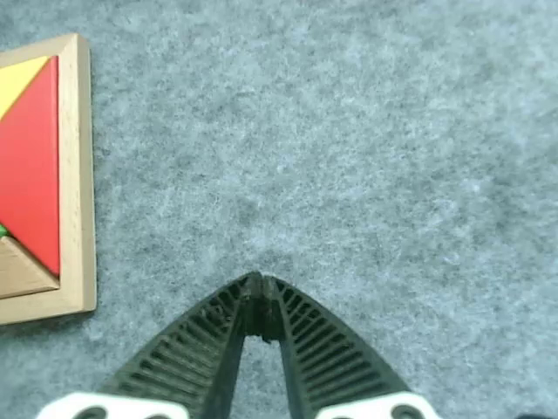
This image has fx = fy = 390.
Camera distance of point column 510, row 234? Measure in centimeters.
Answer:
13.0 cm
distance camera point column 92, row 352
Measure in centimeters.
Answer:
14.9 cm
Measure the straight-line distance from point column 510, row 234 to point column 534, row 236. Measure in centimeters.
Answer:
0.7 cm
distance from camera to point column 534, row 236? Measure in centimeters.
Answer:
12.8 cm
How far away does point column 539, row 197 sit from the point where this was shot? Measure in centimeters.
Answer:
12.9 cm
